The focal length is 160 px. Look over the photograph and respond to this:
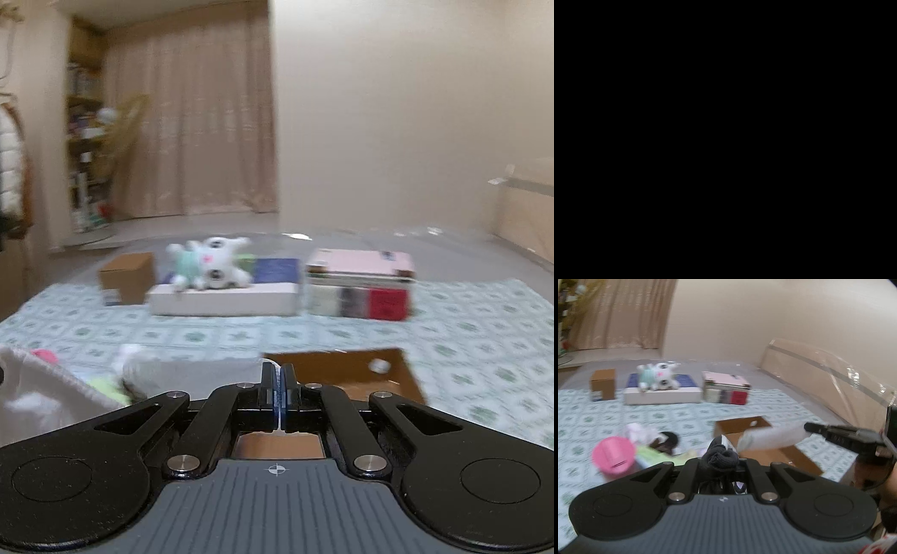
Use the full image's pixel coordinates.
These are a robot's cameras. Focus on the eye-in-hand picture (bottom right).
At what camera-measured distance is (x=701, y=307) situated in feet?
4.16

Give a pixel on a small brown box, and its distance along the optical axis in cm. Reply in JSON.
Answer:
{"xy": [603, 384], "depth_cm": 53.7}

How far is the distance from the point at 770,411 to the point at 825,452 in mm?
378

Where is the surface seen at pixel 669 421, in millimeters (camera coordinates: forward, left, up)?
(568, 201, -32)

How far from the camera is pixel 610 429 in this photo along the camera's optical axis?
437 mm

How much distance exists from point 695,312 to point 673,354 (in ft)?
1.51

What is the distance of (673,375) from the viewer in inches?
27.23

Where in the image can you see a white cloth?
[772, 438]

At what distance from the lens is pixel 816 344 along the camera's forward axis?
1.29 meters

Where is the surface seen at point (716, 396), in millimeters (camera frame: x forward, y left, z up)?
(781, 37, 82)

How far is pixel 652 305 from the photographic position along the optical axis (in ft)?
5.01

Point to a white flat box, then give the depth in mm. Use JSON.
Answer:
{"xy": [662, 394], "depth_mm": 643}

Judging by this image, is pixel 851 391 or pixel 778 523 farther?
pixel 851 391

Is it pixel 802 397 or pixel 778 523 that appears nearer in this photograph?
pixel 778 523

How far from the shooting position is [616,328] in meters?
1.48

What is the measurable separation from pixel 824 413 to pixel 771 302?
1424 mm

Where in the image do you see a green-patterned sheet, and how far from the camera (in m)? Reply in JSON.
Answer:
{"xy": [685, 414], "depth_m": 0.633}

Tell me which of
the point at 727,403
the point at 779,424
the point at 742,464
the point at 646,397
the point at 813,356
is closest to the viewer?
the point at 742,464

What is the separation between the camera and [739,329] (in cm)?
156.3

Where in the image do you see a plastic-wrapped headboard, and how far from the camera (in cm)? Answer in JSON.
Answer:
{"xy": [823, 378], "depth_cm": 124.1}

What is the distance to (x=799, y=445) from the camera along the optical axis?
617 millimetres

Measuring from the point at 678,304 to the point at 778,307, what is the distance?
1.22 metres

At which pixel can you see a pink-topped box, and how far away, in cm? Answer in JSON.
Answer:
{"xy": [728, 389], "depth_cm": 78.3}
